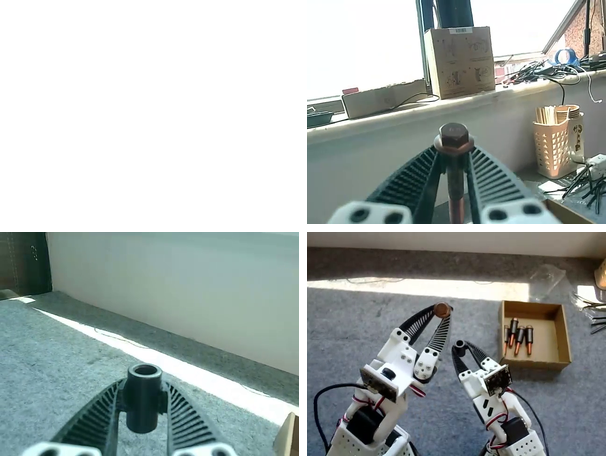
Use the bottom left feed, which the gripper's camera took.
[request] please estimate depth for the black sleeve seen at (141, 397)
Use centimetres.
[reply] The black sleeve seen at (141, 397) sits about 11.0 cm away.
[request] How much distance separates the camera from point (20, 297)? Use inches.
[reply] 26.2 in from the camera.
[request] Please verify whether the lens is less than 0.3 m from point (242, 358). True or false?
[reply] False.
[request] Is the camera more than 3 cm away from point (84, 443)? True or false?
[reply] True.
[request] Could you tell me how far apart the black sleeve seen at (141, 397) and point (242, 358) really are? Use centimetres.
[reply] About 40.6 cm, straight-line.
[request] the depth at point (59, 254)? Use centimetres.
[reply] The camera is 67.2 cm from point (59, 254).
